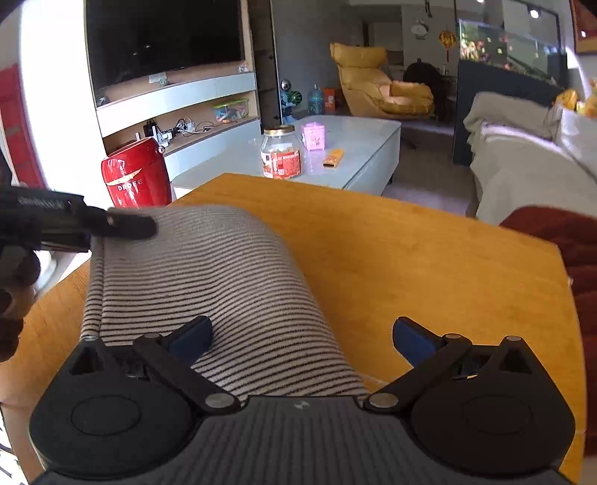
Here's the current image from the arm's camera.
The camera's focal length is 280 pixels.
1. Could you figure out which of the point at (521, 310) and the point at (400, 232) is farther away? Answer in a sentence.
Seen from the camera, of the point at (521, 310) and the point at (400, 232) the further one is the point at (400, 232).
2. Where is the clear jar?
The clear jar is on the white table in the background, near a pink container.
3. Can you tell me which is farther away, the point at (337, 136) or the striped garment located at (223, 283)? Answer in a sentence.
Checking the point at (337, 136) against the striped garment located at (223, 283), the farther from the camera turns out to be the point at (337, 136).
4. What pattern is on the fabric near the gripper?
Thin dark stripes
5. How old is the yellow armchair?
Can't tell from the photo
